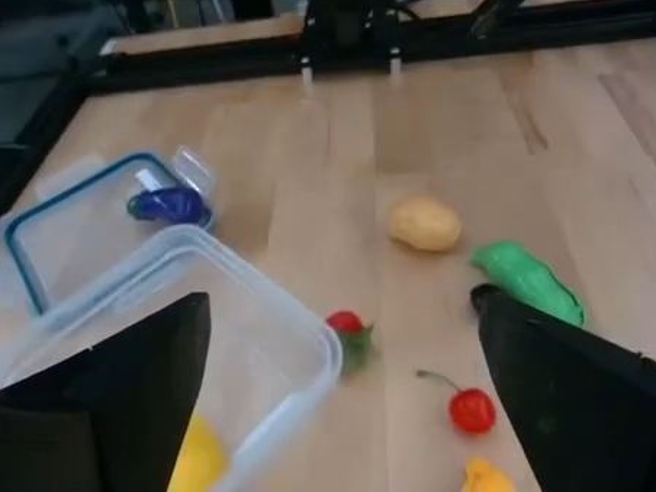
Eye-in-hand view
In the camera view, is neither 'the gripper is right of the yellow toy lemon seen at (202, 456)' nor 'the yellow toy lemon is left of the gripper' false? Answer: Yes.
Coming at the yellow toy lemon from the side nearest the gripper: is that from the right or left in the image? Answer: Right.
